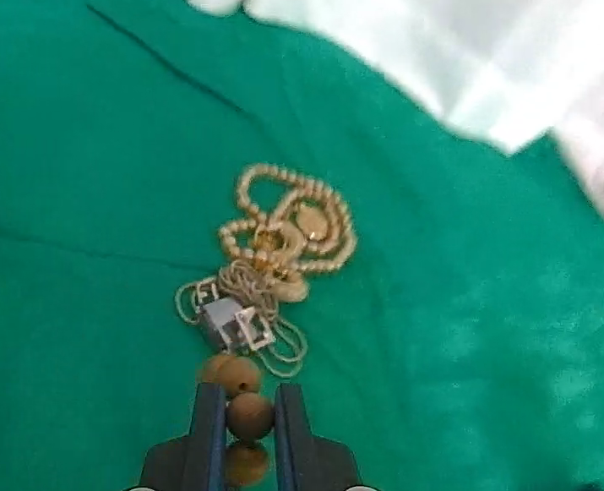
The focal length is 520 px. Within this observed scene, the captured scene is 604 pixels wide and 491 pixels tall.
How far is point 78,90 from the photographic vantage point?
28.9 centimetres

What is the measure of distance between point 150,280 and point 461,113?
475 mm

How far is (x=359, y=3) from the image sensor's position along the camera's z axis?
519mm

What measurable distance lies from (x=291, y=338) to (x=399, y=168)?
23.2cm

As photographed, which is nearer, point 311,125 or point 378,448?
point 378,448

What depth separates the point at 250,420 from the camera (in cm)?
10.7

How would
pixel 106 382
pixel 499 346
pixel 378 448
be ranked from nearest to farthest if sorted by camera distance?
pixel 106 382 < pixel 378 448 < pixel 499 346

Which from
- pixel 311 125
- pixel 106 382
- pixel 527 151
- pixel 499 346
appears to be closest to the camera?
pixel 106 382

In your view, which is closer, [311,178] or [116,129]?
[116,129]

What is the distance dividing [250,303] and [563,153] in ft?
2.696

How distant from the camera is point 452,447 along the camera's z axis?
0.912 feet

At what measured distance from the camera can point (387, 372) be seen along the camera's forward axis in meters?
0.287

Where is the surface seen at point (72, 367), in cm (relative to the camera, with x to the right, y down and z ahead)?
(-9.1, 4.8, 18.9)

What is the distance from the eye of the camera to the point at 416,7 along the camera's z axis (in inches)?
20.77

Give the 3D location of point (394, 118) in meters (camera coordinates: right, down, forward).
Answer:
(0.094, -0.127, 0.509)

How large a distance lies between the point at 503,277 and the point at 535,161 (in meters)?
0.391

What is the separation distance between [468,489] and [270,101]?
30.7 cm

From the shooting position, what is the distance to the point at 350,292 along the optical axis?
310 mm

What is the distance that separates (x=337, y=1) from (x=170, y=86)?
0.853 ft

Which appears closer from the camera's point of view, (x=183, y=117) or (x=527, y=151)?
(x=183, y=117)

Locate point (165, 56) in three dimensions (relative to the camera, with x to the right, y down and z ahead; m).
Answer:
(-0.098, -0.140, 0.358)

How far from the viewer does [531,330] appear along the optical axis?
41.2 cm

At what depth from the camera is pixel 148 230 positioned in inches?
10.05
